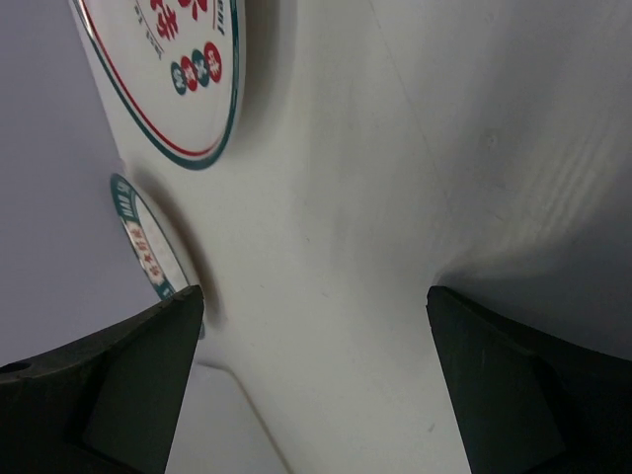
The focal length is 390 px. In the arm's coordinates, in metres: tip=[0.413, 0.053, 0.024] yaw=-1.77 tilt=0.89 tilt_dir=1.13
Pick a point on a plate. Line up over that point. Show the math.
Plate: at (172, 54)
Going straight down, the gripper lands at: (378, 261)
Gap right in the picture ≈ -0.167 m
Gap up in the picture ≈ 0.058 m
Picture right, in the arm's axes = (cos(yaw), sin(yaw)) = (cos(-1.77), sin(-1.77)) = (-0.198, -0.980)
Picture up, in the arm's axes = (-sin(yaw), cos(yaw)) = (0.980, -0.198)
Move = gap right × picture right + gap up × picture up = -0.167 × (-0.198, -0.980) + 0.058 × (0.980, -0.198) = (0.090, 0.152) m
Goal = tip + move = (0.413, 0.053) + (0.090, 0.152) = (0.503, 0.205) m
Distance to move = √(0.090² + 0.152²) = 0.177 m
Lined up to begin with (within 0.02 m)? 0.177 ≥ 0.02, so no
